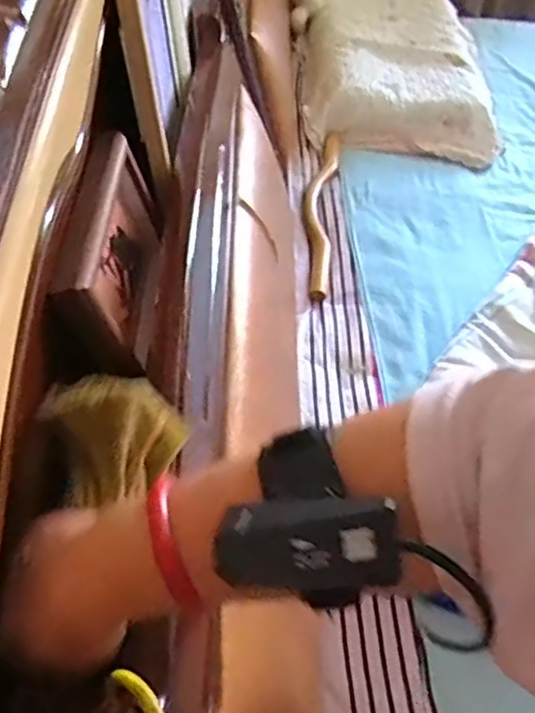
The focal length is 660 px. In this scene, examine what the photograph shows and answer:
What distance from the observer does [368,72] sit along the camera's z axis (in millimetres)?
1242

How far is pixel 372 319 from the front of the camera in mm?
967

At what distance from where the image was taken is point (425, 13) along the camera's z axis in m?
1.441

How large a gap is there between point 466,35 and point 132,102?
1134 millimetres

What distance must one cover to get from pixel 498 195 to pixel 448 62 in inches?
12.43

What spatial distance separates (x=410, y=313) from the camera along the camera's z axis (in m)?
0.988

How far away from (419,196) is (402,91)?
22.8 cm

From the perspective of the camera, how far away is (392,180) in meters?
1.173

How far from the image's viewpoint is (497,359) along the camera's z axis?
0.903m

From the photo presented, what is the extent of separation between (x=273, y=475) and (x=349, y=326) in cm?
67.9

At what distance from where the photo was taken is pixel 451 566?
258mm

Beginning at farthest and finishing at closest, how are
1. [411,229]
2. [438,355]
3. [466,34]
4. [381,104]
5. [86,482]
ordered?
[466,34]
[381,104]
[411,229]
[438,355]
[86,482]

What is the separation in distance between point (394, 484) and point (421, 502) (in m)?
0.013

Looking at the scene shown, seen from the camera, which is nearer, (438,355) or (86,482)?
(86,482)

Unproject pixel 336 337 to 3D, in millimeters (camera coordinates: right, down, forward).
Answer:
(98, -27, 948)

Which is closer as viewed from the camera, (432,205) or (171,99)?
(171,99)

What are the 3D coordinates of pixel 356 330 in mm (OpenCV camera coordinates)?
(128, -38, 956)

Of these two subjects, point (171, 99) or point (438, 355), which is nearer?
point (171, 99)

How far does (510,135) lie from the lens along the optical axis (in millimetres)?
1340

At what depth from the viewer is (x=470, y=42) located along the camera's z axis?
1.423 m

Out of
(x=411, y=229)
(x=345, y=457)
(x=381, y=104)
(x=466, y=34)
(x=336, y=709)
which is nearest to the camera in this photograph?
(x=345, y=457)

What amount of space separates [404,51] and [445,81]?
11.9 cm

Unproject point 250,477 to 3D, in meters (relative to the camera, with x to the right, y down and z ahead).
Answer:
(-0.008, 0.054, 0.300)
